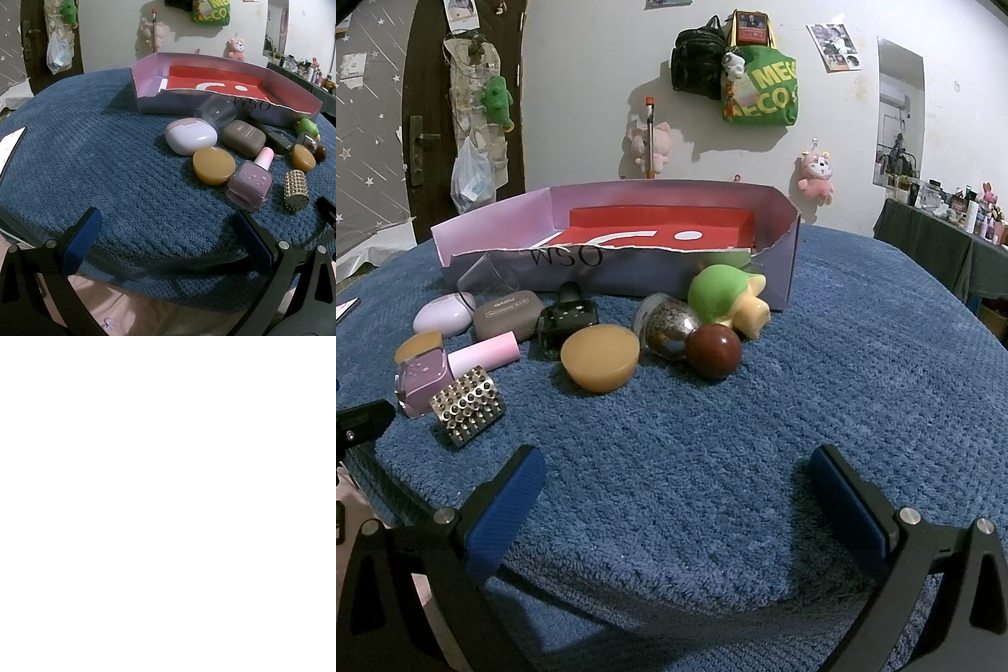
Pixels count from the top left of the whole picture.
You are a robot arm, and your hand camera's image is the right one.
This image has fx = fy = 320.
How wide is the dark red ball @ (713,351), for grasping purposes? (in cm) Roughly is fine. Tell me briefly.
It measures about 3 cm.
